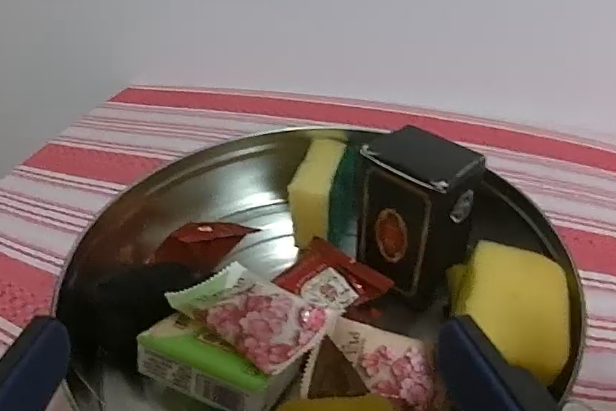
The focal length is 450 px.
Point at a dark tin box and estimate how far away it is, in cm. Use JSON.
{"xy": [419, 182], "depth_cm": 22.2}
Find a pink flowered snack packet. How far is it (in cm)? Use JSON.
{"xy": [257, 317], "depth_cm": 21.5}
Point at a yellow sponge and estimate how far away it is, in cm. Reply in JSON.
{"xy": [512, 291], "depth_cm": 18.8}
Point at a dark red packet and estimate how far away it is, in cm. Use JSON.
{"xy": [326, 278], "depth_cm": 26.2}
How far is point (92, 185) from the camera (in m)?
0.450
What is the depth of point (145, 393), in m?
0.225
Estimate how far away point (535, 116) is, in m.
0.454
